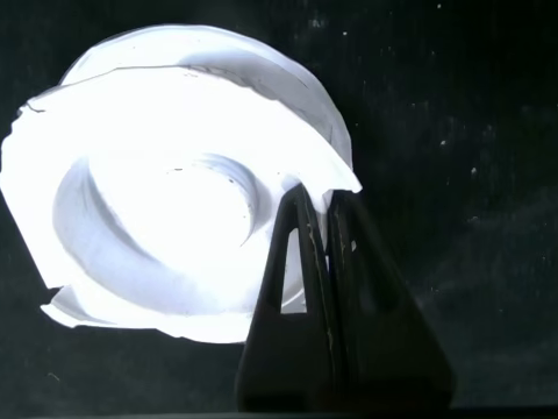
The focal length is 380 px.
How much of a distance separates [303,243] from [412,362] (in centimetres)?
3.9

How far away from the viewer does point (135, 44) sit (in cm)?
9.6

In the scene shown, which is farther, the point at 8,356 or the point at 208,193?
the point at 8,356

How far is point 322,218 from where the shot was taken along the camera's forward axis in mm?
107

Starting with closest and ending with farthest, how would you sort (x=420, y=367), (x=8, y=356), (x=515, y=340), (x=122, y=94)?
(x=420, y=367) < (x=122, y=94) < (x=515, y=340) < (x=8, y=356)

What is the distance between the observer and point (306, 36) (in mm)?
98

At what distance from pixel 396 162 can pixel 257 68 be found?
0.054 metres

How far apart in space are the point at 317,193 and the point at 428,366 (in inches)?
2.21

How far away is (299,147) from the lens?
10.1 cm

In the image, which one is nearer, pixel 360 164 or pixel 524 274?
pixel 360 164

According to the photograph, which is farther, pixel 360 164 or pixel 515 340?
pixel 515 340

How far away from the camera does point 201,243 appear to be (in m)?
0.131

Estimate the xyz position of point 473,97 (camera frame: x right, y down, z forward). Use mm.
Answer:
(57, -33, 107)

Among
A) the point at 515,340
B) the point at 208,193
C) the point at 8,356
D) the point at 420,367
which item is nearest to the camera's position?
the point at 420,367

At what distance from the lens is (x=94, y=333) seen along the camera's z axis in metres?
0.189

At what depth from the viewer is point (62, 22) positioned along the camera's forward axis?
99 mm

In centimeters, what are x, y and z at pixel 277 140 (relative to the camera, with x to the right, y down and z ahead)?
(0.0, -1.9, 10.1)

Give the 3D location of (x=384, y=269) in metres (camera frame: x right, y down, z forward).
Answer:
(0.023, 0.013, 0.081)

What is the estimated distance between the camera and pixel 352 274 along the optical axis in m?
0.084

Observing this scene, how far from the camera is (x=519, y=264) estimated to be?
0.148m

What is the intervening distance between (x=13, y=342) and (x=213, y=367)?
10.5 cm

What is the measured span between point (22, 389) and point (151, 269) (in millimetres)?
168
